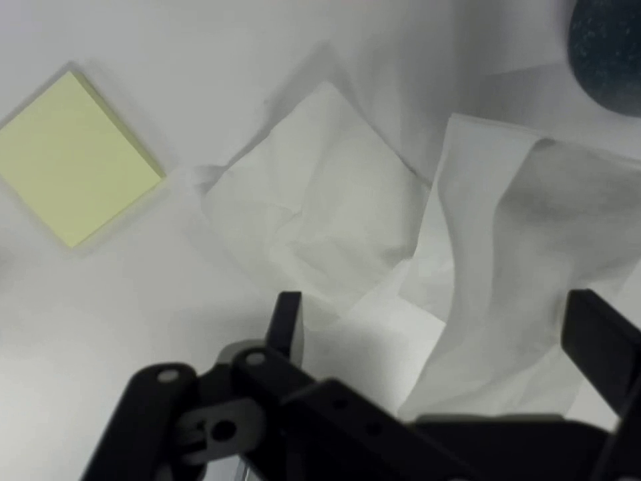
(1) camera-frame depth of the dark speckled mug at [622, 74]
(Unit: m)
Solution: 0.227 m
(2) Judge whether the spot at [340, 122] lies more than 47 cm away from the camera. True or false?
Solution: false
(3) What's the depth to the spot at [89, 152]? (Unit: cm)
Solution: 30.5 cm
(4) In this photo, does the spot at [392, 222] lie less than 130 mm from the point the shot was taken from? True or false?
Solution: false
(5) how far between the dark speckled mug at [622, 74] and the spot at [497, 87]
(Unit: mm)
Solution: 74 mm
